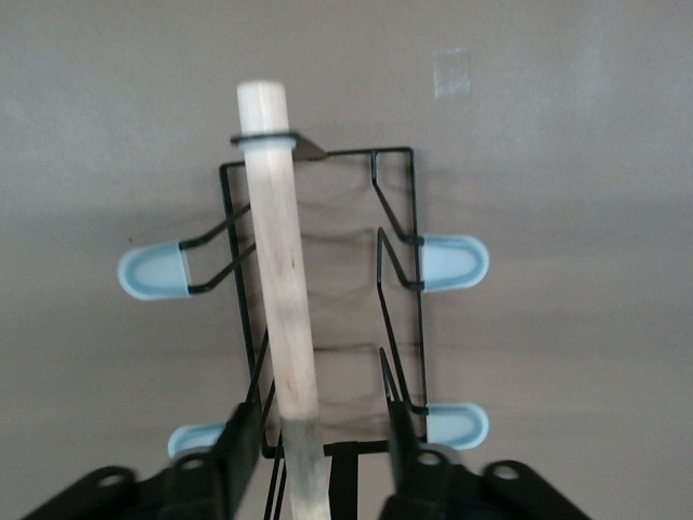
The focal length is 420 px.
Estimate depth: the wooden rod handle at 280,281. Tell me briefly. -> It's 12.3 cm away.
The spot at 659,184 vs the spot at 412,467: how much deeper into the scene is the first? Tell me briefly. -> Something like 17.5 cm.
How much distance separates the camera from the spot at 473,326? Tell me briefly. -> I'd say 31.3 cm.
